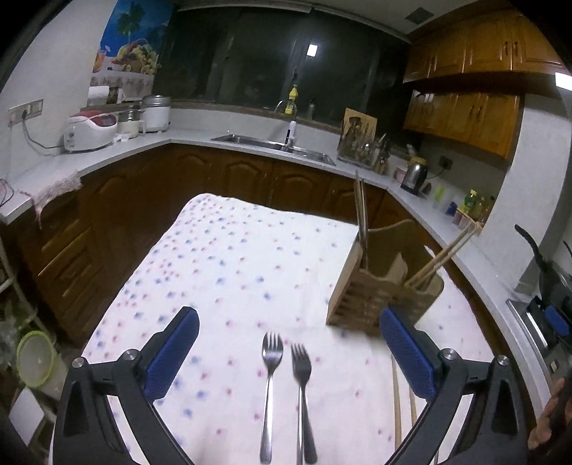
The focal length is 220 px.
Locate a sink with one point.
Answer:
(275,145)

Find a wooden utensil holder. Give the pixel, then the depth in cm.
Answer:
(378, 293), 29.4 cm

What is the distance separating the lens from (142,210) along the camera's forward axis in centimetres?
110.1

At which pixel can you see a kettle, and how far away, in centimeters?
(415,174), 129.1 centimeters

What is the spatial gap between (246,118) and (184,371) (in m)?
1.83

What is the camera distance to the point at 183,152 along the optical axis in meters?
1.21

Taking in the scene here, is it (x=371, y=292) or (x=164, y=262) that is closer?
(x=371, y=292)

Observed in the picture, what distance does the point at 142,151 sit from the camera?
0.93 meters

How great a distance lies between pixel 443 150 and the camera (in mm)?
1423

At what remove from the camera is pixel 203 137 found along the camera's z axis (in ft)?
4.34

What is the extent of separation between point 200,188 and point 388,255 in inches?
51.72

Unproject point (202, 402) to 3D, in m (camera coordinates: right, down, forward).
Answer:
(-0.101, 0.183, 0.195)

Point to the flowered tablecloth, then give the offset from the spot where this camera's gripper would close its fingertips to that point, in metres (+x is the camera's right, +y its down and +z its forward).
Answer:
(232, 271), offset (-0.105, 0.014, 0.267)

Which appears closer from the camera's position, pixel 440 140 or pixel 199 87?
pixel 440 140

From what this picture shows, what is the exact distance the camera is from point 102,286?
81.9 centimetres

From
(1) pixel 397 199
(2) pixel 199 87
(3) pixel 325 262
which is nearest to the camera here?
(3) pixel 325 262

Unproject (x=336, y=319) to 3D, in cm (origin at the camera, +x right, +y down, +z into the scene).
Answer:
(7.5, 11.9, 33.7)

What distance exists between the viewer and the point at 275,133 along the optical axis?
1.65m

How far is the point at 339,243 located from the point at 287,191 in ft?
2.81

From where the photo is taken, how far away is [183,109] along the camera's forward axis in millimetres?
1520

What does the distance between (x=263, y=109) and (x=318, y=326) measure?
1.75m
